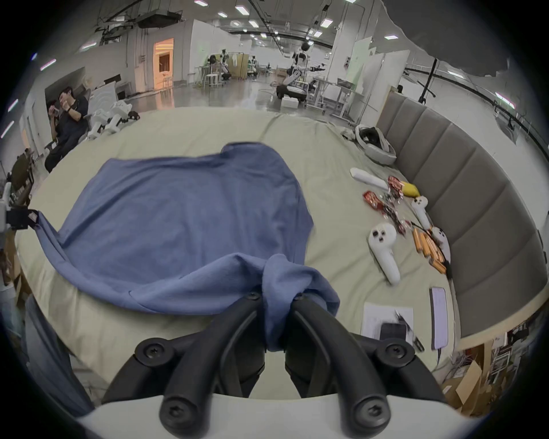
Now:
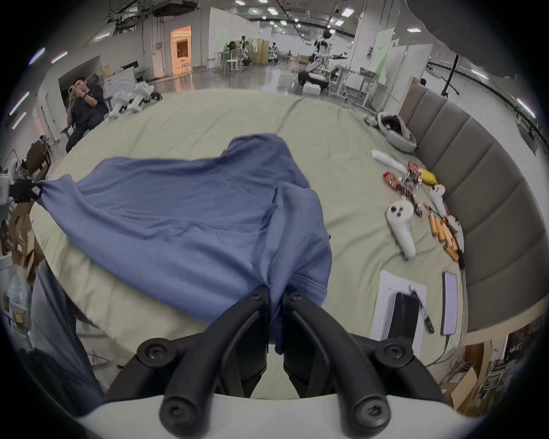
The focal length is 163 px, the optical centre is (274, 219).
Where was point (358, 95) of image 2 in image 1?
[335, 106]
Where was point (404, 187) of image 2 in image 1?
[385, 205]
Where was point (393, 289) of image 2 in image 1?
[378, 319]
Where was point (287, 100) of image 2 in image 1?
[264, 117]
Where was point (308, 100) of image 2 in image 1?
[285, 116]
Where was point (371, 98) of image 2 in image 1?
[348, 108]
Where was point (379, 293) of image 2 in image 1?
[363, 327]
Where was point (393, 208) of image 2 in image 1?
[375, 233]
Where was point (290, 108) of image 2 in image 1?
[267, 127]
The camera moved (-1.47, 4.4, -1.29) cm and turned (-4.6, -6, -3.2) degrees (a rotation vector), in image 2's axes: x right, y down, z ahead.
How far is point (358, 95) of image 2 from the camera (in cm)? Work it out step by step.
Match in image 1: (335, 106)
Lens distortion: too large to triangulate
Depth ≈ 308.0 cm
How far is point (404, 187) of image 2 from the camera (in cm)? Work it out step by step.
Match in image 1: (385, 205)
Lens distortion: too large to triangulate
Depth ≈ 37.6 cm
